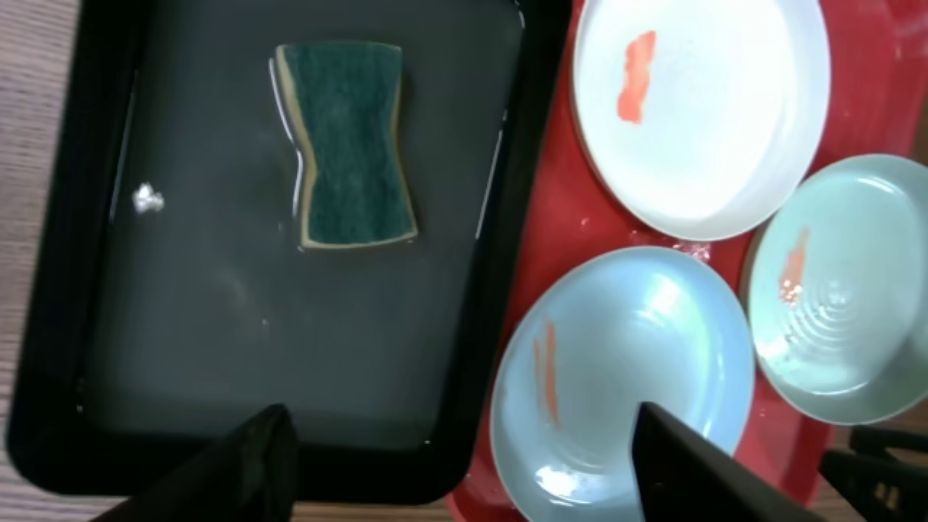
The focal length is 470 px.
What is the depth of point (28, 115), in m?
0.195
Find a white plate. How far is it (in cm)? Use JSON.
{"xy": [701, 100], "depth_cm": 29.3}
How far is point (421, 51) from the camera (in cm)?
23.8
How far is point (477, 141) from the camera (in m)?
0.253
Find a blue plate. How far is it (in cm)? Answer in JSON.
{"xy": [624, 380], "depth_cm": 29.9}
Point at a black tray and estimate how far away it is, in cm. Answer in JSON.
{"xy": [218, 290], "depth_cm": 22.3}
